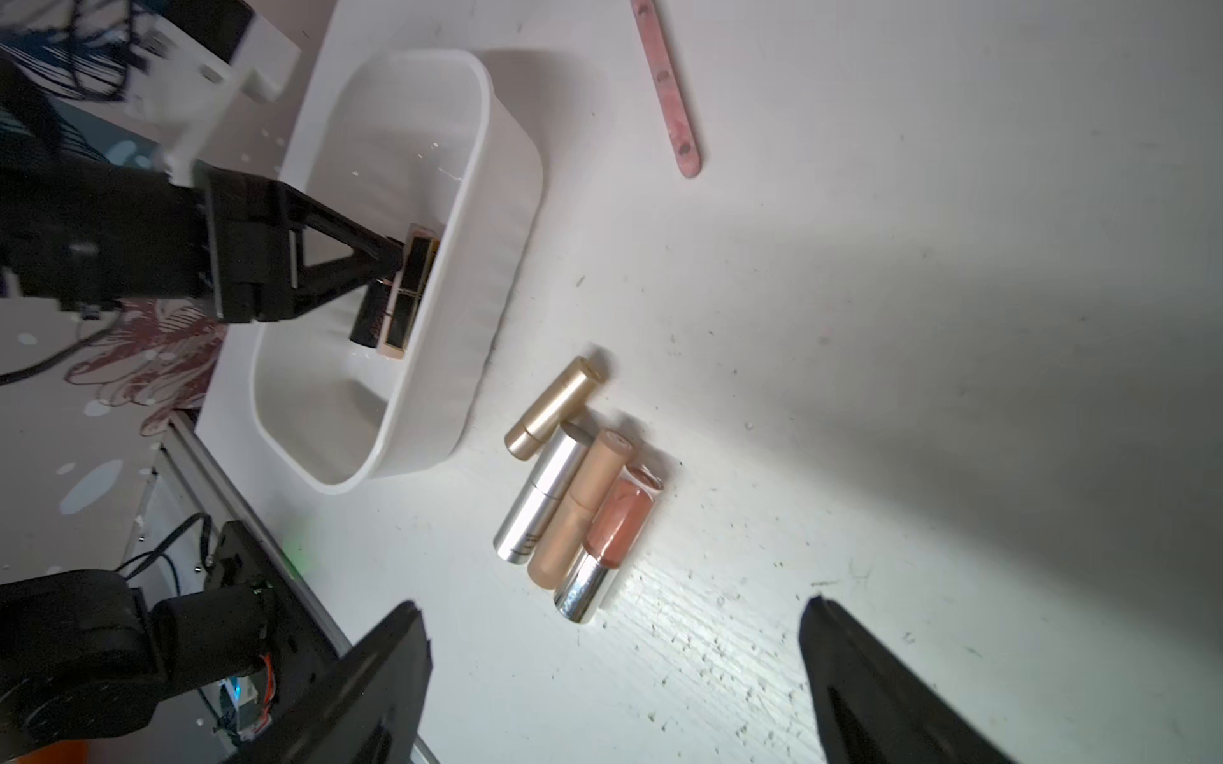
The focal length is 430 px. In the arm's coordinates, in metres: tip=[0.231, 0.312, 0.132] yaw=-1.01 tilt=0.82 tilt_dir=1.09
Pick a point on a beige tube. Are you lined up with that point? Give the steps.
Beige tube: at (613, 449)
Going straight down, the gripper lands at: (738, 552)
Offset right in the picture ≈ -0.054 m
Offset up in the picture ≈ 0.042 m
Picture right, in the arm's axes = (cos(yaw), sin(yaw)) = (cos(-1.01), sin(-1.01)) = (0.532, -0.847)
Picture up, in the arm's axes = (-sin(yaw), cos(yaw)) = (0.847, 0.532)
Move = offset right * picture right + offset up * picture up = -0.054 * (0.532, -0.847) + 0.042 * (0.847, 0.532) = (0.007, 0.068) m
Goal = tip + move = (0.231, 0.312) + (0.007, 0.068) = (0.238, 0.380) m
Distance to move = sqrt(0.007^2 + 0.068^2) = 0.068 m
Lined up (within 0.02 m)? 0.068 >= 0.02, so no
